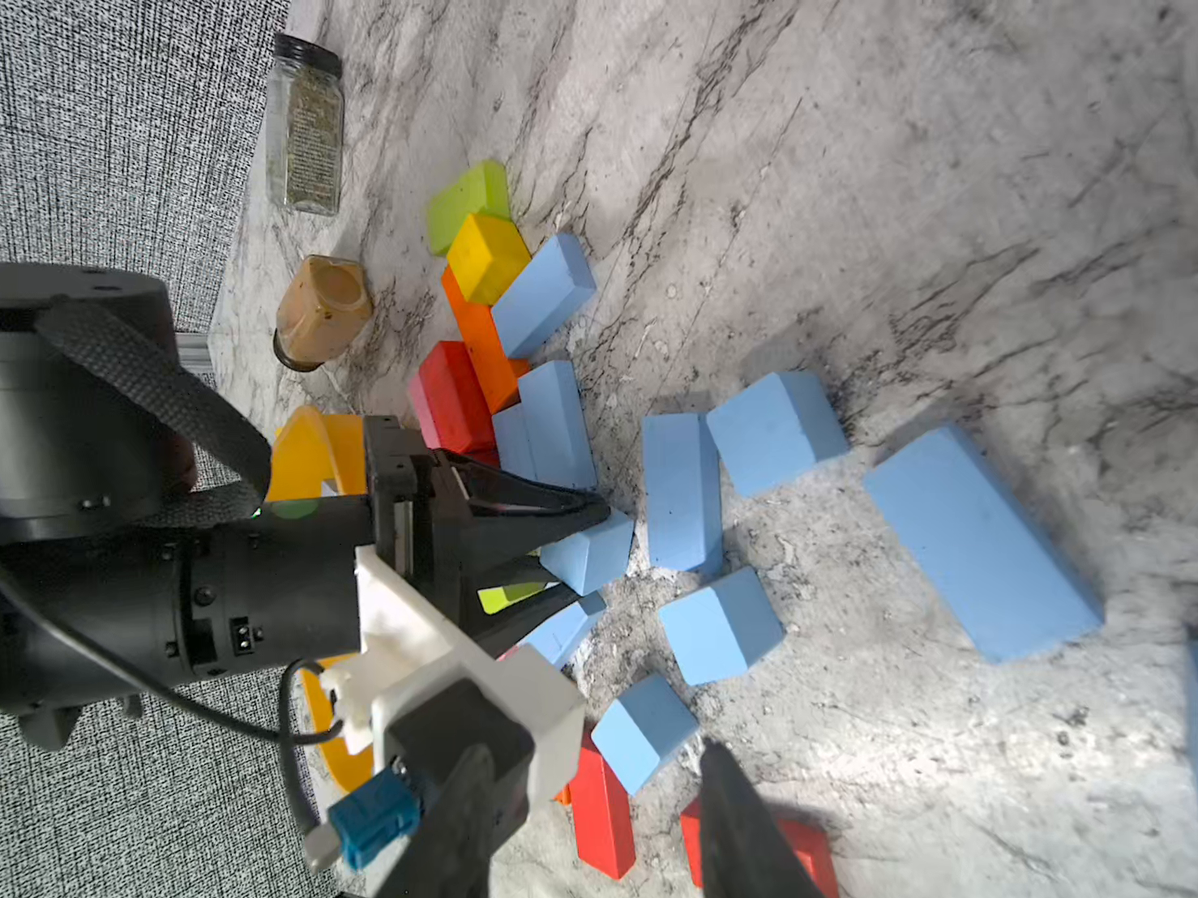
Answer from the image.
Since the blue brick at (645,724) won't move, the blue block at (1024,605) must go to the left in the image to meet it.
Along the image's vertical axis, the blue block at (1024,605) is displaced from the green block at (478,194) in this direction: down.
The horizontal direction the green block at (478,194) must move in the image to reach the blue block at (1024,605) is right.
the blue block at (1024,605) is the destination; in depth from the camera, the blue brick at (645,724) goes closer
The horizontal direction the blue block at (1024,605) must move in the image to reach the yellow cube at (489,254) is left.
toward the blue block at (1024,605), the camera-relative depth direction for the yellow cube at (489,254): closer
